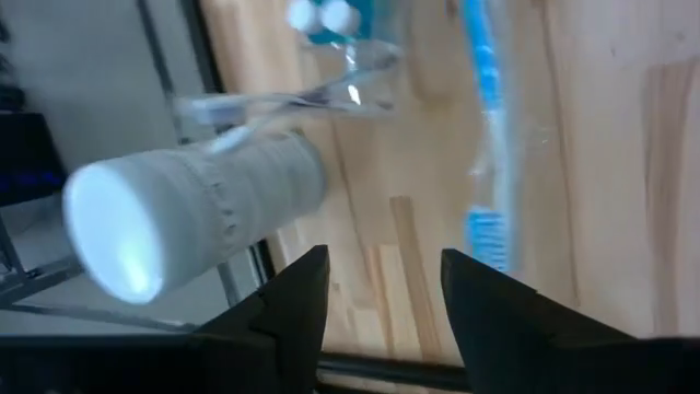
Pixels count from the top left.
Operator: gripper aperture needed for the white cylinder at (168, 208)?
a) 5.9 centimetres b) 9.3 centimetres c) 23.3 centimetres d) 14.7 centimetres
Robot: b
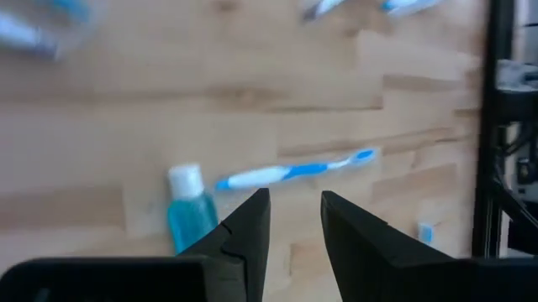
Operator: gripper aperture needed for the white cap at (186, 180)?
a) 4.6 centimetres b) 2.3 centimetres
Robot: b
